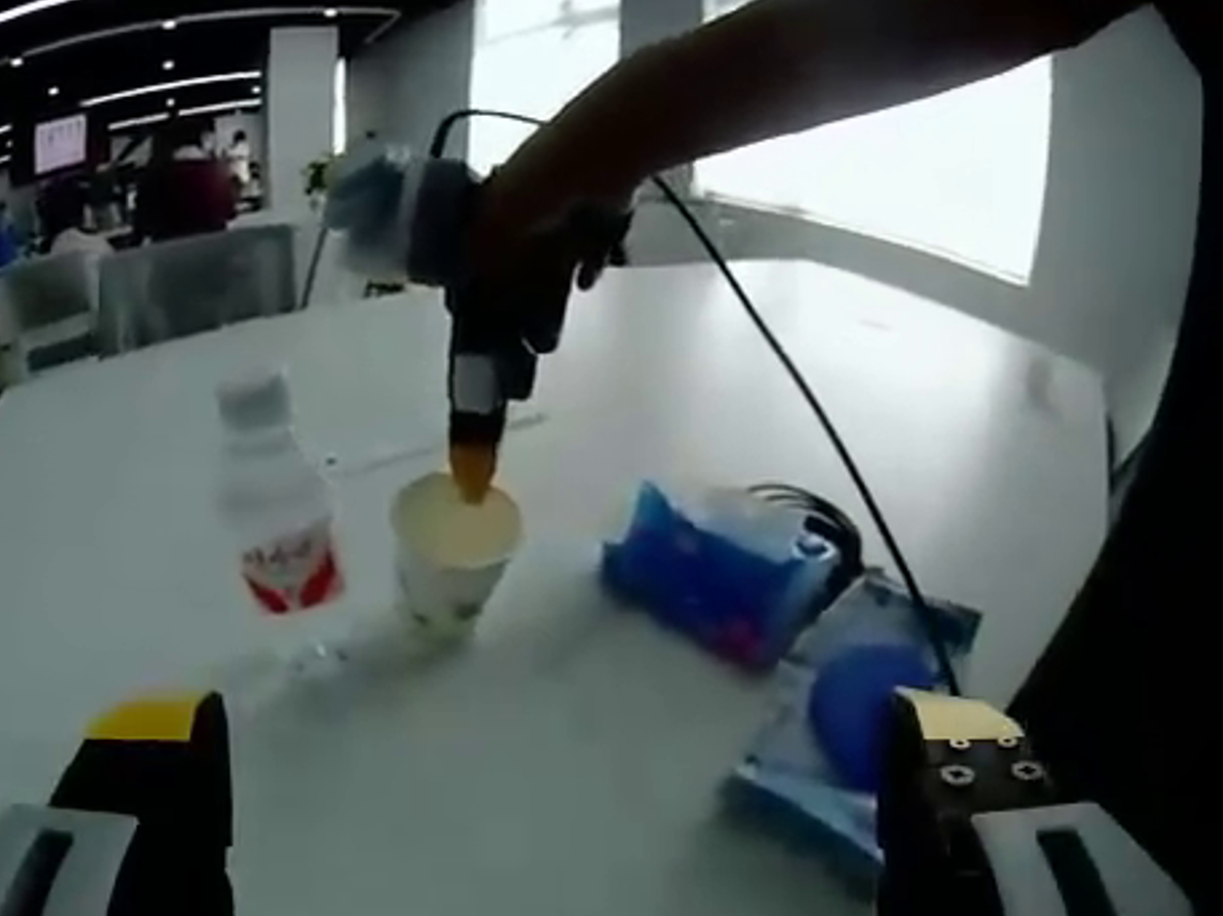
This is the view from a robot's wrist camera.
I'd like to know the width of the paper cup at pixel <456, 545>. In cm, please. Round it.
6 cm.
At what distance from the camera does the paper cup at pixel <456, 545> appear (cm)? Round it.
28 cm.
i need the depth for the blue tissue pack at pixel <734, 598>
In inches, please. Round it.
13 in.
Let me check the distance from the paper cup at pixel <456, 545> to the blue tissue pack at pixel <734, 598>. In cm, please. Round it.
17 cm.
